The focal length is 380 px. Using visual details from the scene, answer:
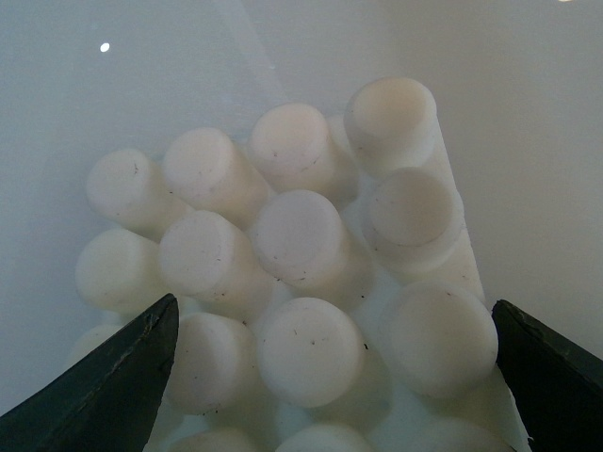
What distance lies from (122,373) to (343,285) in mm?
59

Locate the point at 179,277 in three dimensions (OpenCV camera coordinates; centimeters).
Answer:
(-3.4, 1.3, 10.5)

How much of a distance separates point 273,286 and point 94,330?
0.185ft

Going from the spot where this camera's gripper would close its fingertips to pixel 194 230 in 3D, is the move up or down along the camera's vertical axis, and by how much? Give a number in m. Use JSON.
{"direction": "up", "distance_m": 0.023}

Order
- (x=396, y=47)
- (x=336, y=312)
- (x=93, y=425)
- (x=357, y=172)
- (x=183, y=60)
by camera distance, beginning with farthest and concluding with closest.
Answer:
(x=183, y=60)
(x=396, y=47)
(x=357, y=172)
(x=336, y=312)
(x=93, y=425)

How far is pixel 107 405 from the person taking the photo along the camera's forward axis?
0.069m

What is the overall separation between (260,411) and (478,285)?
0.068 m

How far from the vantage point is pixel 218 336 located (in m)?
0.099

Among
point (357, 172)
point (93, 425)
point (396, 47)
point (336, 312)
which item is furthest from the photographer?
point (396, 47)

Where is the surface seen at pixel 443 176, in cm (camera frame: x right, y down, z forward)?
(4.0, -1.5, 10.6)

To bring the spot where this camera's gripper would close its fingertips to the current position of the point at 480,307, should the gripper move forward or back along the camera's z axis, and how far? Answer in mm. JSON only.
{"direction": "back", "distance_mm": 18}

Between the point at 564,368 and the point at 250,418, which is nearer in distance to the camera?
the point at 564,368

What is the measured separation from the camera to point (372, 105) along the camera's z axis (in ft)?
0.334

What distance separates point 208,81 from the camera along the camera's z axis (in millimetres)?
167

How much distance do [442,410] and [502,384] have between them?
0.056 ft

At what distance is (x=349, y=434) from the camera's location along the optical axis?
0.087 meters

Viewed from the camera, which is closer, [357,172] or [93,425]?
[93,425]

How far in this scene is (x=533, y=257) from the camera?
108mm

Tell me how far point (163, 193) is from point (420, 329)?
8.8 cm

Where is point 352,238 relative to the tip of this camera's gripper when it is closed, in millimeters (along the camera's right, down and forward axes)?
(7, -20, 10)

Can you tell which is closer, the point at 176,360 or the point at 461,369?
the point at 461,369

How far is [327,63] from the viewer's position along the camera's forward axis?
0.151 meters

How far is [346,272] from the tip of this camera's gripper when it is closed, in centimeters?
1.4

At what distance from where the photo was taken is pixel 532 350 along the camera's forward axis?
8.2cm

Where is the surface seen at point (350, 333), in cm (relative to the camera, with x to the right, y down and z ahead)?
(1.2, 2.4, 8.9)

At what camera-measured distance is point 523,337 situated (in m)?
0.085

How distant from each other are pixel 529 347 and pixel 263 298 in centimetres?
7.0
